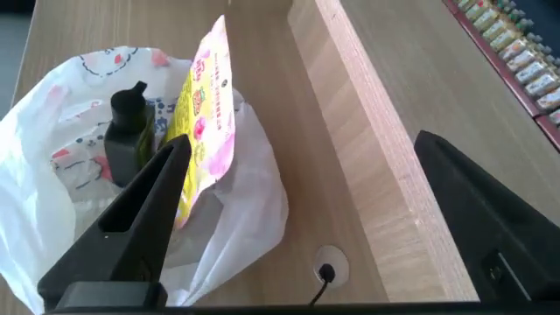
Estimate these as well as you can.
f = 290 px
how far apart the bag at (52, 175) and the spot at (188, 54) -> 309mm
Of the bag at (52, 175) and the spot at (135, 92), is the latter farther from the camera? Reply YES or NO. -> YES
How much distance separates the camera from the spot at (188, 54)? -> 481mm
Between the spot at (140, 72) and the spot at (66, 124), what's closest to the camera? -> the spot at (66, 124)
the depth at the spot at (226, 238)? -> 316mm
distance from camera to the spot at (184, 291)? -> 280mm
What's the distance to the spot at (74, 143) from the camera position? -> 282mm
